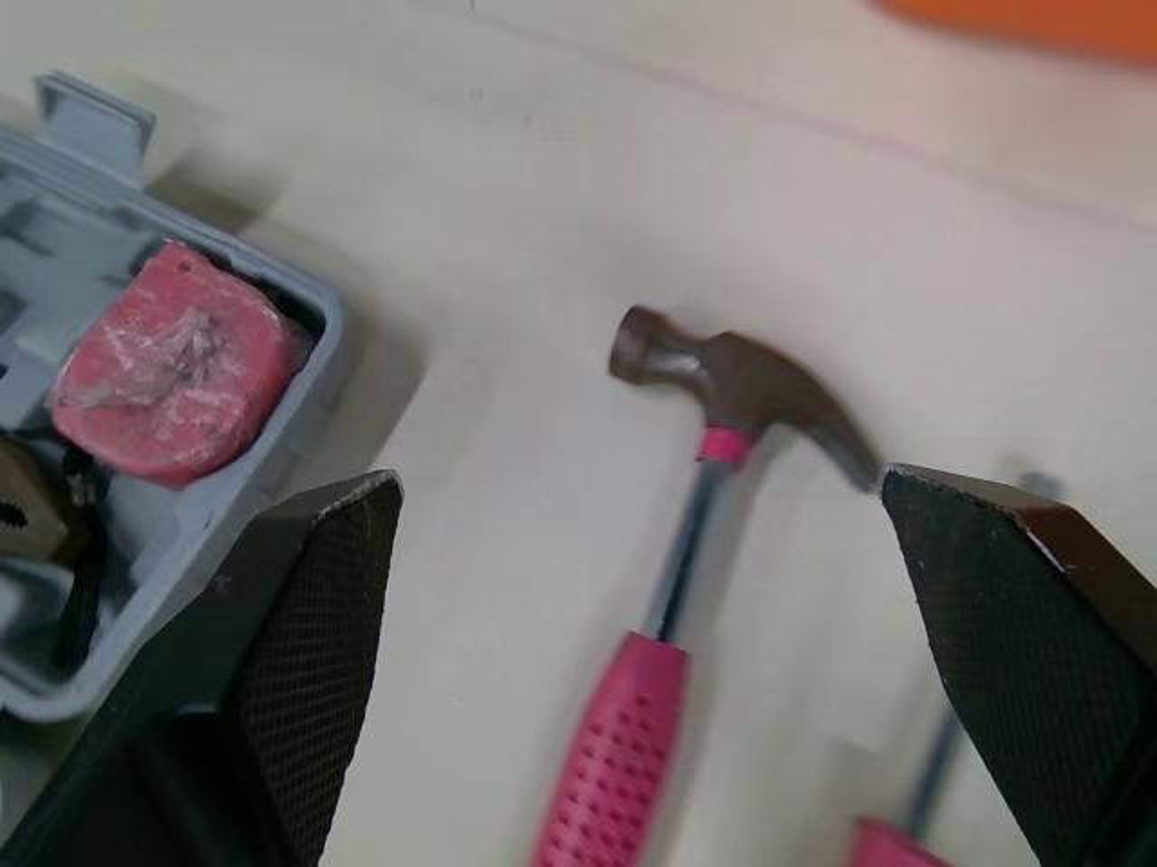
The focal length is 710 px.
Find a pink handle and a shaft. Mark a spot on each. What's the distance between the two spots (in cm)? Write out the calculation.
Pink handle: pixel (604, 802), depth ≈ 14.0 cm
Shaft: pixel (680, 568), depth ≈ 16.1 cm
Difference in the image plane ≈ 4.7 cm
Depth difference = 16.1 - 14.0 = 2.1 cm
Distance = √(difference in the image plane² + depth difference²) = √(4.7² + 2.1²) = 5.1 cm
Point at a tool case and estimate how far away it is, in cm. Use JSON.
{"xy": [82, 224], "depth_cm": 20.5}
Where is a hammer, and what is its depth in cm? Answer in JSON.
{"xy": [745, 383], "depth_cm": 16.7}
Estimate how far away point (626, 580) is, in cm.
16.6
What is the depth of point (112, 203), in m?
0.196
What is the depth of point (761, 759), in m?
0.150
